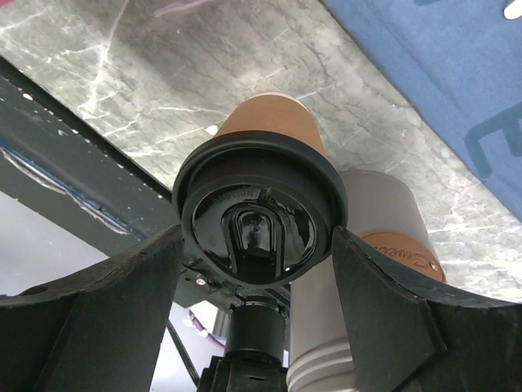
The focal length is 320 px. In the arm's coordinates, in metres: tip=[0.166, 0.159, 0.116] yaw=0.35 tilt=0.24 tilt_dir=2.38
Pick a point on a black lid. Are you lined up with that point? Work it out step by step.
Black lid: pixel (260, 211)
Going straight down, the gripper lands at: (257, 226)
Gap right in the image ~ 0.002 m
Gap up in the image ~ 0.012 m
Image right, in the arm's axes = (cos(yaw), sin(yaw)) = (cos(0.35), sin(0.35)) = (0.939, 0.343)
Image up, in the arm's axes = (-sin(yaw), cos(yaw)) = (-0.343, 0.939)
Move = gap right * image right + gap up * image up = 0.002 * (0.939, 0.343) + 0.012 * (-0.343, 0.939) = (-0.002, 0.012) m
Target = tip + move = (0.166, 0.159) + (-0.002, 0.012) = (0.164, 0.171) m
Length of the move = sqrt((-0.002)**2 + 0.012**2) = 0.012 m
Lined up (within 0.02 m)? 0.012 < 0.02, so yes
